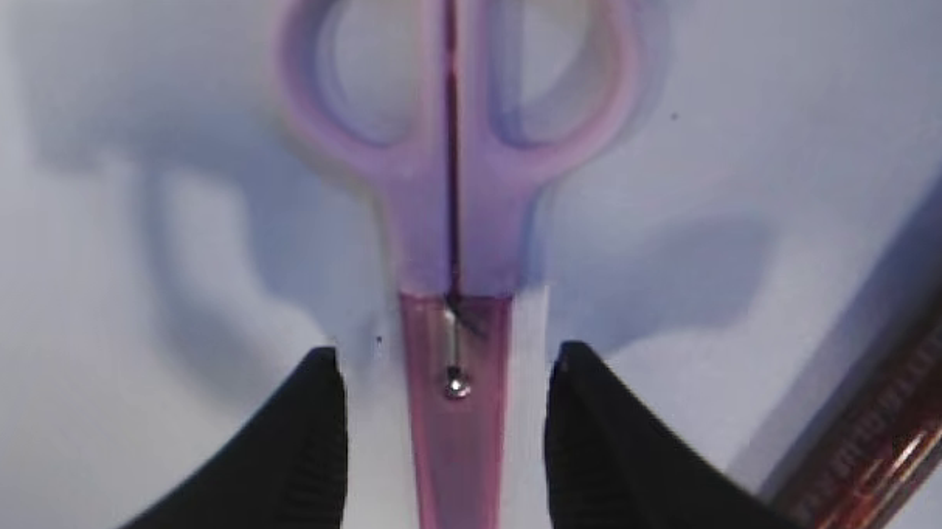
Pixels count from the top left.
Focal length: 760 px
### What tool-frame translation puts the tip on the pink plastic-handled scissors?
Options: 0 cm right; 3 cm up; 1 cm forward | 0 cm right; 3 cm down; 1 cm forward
0 cm right; 3 cm up; 1 cm forward

